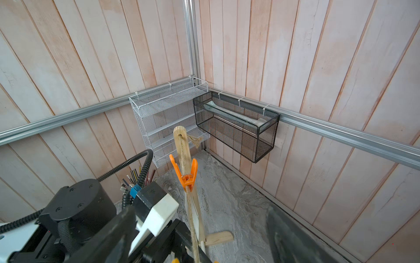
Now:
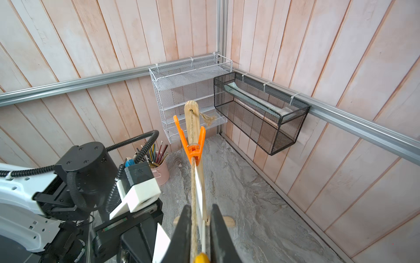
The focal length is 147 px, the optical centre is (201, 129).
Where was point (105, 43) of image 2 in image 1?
[81, 78]
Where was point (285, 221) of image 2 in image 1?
hidden
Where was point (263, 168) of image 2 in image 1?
[249, 176]
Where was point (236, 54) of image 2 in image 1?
[210, 76]
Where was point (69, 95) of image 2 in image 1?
[42, 135]
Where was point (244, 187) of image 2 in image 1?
[235, 198]
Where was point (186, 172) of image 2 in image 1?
[176, 194]
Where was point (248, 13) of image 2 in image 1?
[215, 41]
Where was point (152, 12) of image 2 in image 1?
[127, 46]
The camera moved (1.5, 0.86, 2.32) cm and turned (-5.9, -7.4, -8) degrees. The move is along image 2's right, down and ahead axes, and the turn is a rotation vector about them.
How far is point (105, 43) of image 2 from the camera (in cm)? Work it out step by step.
Match in image 1: (81, 78)
Lens distortion: small, but non-square pixels can throw off triangulation
Depth ≈ 50.2 cm
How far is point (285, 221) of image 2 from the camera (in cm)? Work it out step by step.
Match in image 1: hidden, so can't triangulate
Depth ≈ 52.9 cm
